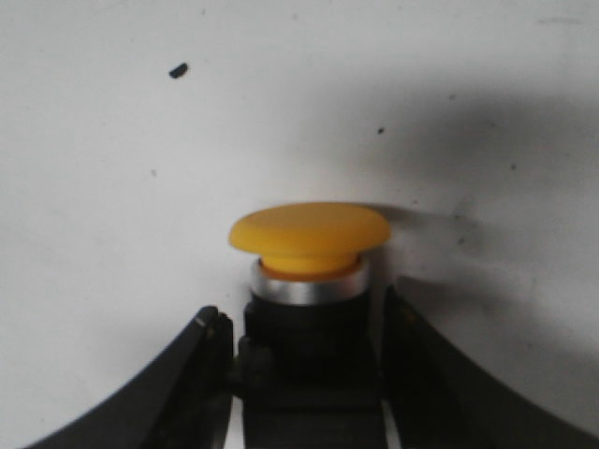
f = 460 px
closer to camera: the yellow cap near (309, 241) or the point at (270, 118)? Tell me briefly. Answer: It looks like the yellow cap near (309, 241) is nearer.
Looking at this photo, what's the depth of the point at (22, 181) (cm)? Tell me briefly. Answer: Roughly 14.7 centimeters.
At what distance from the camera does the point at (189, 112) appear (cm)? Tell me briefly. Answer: About 13.1 centimeters.
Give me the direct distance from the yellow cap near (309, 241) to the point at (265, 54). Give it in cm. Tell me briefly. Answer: Approximately 5.7 centimeters.
